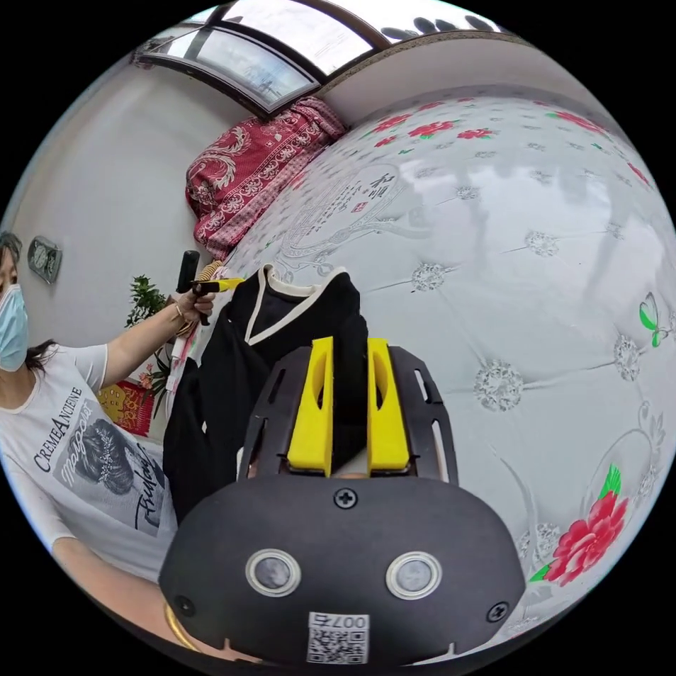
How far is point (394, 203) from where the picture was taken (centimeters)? 24.6
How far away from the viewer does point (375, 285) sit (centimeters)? 20.4
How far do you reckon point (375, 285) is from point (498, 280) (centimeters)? 11.9
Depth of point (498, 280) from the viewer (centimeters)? 12.8
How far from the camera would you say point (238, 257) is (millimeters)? 655
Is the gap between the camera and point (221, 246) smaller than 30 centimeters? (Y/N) N
